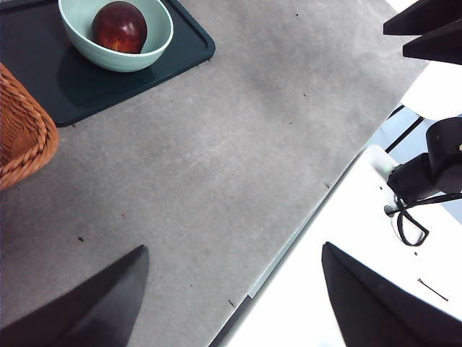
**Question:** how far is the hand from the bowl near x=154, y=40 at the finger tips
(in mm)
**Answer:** The distance separating the bowl near x=154, y=40 from the fingertips is 358 mm.

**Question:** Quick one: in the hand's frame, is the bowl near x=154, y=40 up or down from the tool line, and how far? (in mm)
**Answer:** For the arm to point straight at the bowl near x=154, y=40, its up/down shift in the tool frame is 83 mm up.

